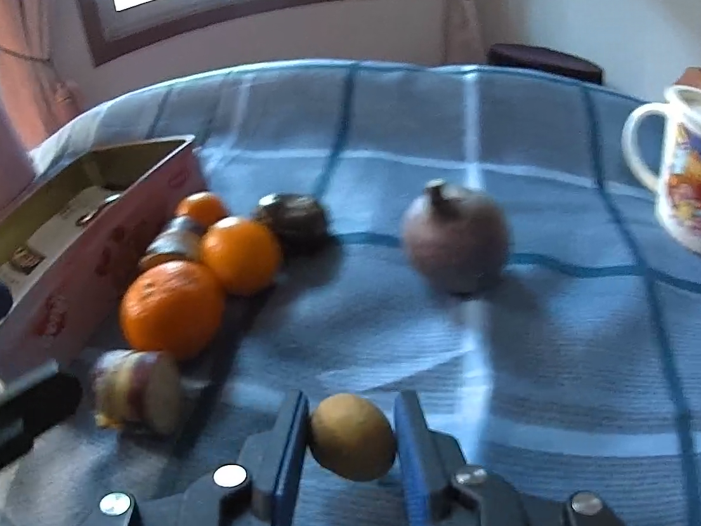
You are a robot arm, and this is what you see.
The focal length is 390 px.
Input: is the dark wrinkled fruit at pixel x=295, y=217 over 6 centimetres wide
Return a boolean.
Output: false
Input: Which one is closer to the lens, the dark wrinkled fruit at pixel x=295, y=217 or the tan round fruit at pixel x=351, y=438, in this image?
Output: the tan round fruit
